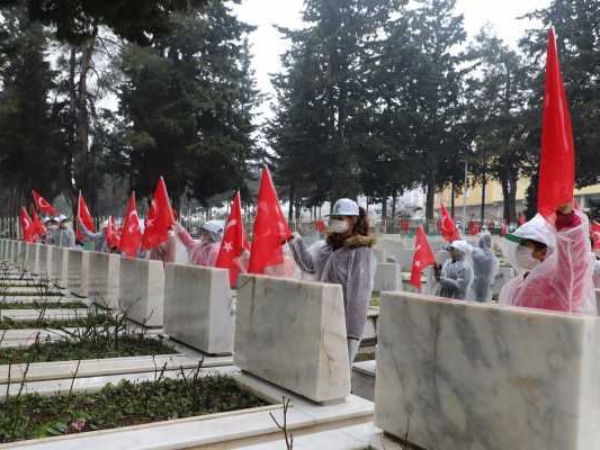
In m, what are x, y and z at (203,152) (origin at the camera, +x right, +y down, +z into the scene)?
(-5.21, -3.90, 29.97)

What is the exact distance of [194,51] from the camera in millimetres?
31866

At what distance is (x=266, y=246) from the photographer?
5856mm

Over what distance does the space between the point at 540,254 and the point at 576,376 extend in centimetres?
172

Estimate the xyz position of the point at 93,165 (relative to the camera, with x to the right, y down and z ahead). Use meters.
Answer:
(-12.23, -3.51, 33.11)

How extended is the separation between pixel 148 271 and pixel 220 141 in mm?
23567

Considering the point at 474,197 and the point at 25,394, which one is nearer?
the point at 25,394

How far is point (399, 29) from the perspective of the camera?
37306 millimetres

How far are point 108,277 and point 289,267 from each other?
4.09 metres

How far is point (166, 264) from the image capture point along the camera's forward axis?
6.90 meters

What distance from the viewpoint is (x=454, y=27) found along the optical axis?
138ft

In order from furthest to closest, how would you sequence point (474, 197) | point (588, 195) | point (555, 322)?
point (474, 197)
point (588, 195)
point (555, 322)

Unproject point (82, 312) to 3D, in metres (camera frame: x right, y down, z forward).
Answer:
(-3.32, 1.33, 8.51)

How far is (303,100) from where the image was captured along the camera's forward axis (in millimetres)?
37531

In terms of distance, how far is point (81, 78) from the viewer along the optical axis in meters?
29.7

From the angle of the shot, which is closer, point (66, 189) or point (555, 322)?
point (555, 322)

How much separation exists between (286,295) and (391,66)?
35734mm

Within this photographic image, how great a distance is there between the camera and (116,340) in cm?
592

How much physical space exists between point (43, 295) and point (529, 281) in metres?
8.98

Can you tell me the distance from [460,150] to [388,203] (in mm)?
19134

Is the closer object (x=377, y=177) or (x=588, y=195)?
(x=377, y=177)

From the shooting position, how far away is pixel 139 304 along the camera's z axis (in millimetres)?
7705

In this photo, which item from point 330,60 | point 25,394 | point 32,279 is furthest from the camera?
point 330,60
